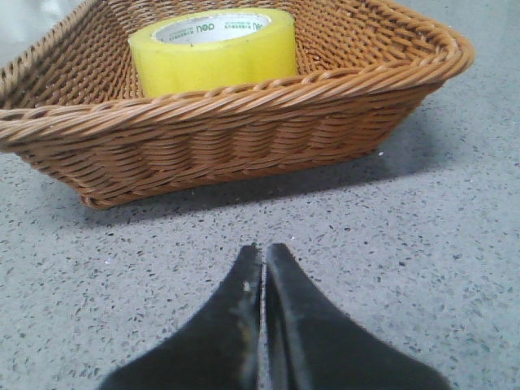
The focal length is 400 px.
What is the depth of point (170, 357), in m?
0.058
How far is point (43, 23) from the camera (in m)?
0.546
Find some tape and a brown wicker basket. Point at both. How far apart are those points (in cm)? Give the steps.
Tape: pixel (221, 48), depth ≈ 22.7 cm
Brown wicker basket: pixel (76, 118), depth ≈ 15.9 cm
Offset across the image ≈ 7.1 cm
Depth offset = 22.7 - 15.9 = 6.8 cm
Total distance = √(offset across the image² + depth offset²) = √(7.1² + 6.8²) = 9.8 cm
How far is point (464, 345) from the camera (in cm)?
14.1
